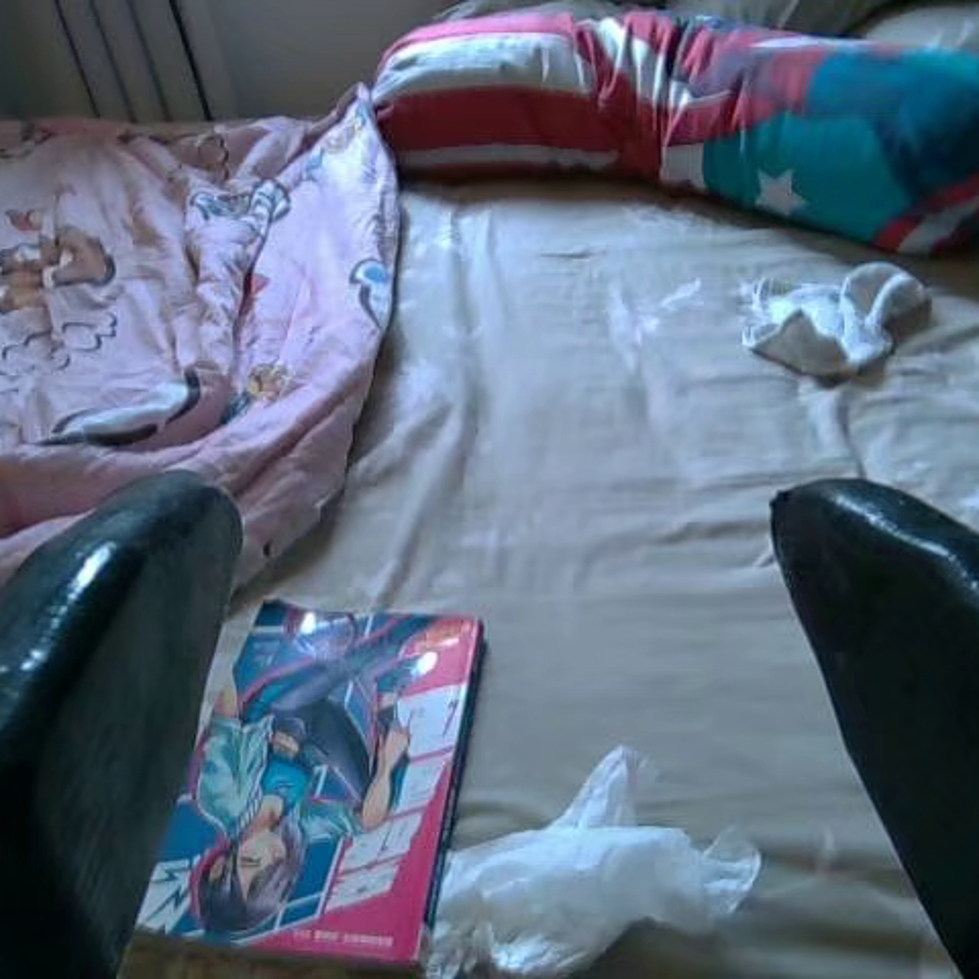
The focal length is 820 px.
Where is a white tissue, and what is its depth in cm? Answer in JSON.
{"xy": [827, 331], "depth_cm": 77.6}
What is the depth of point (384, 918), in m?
0.391
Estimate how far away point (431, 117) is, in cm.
112.3
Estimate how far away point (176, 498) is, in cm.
8.8
